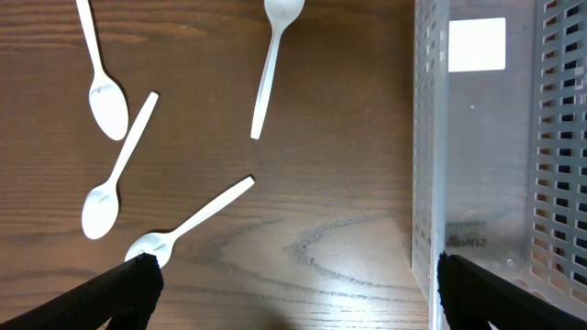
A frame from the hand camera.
To look directly at the white handle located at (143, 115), should a person sharing the camera's viewpoint turn right or left?
left
Say the white handle is blown rightward. Does it drift toward the middle or the edge of the image?
the middle
